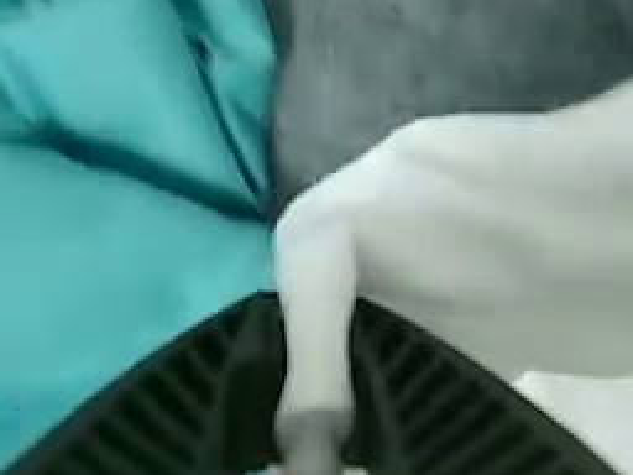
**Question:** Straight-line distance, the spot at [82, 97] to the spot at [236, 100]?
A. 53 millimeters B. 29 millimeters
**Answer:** B.

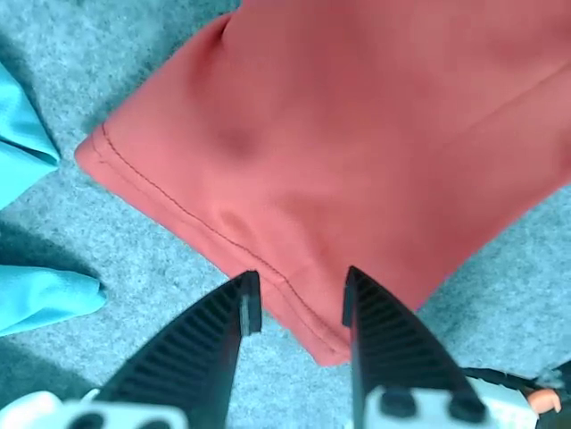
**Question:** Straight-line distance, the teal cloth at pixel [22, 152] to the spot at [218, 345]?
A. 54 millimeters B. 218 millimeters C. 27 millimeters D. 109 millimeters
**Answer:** D.

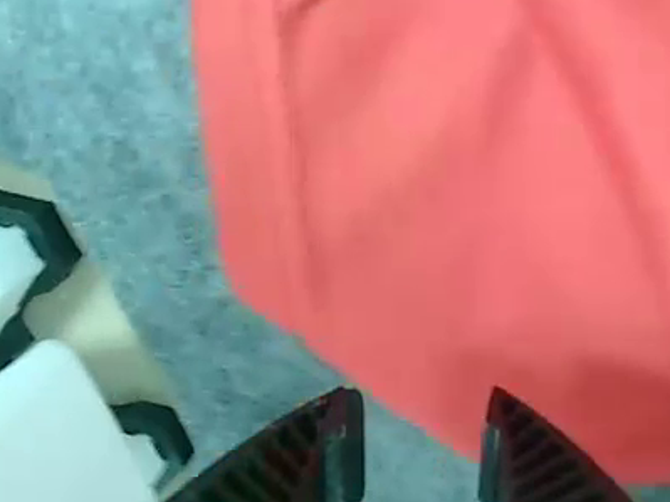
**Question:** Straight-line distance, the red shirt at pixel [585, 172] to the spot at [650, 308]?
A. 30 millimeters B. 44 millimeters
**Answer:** A.

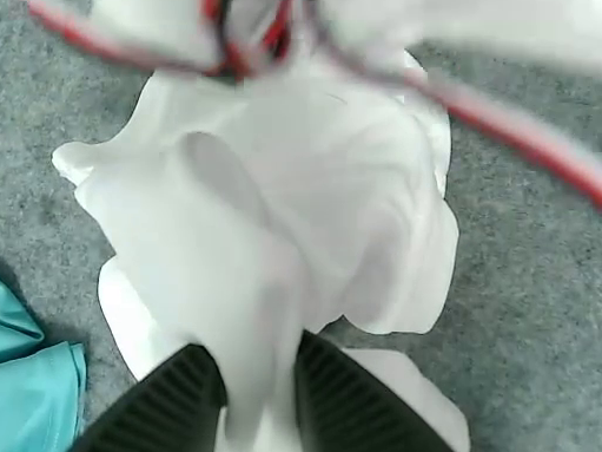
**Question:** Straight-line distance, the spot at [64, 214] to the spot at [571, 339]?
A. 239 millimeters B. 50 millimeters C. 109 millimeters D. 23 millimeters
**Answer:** A.

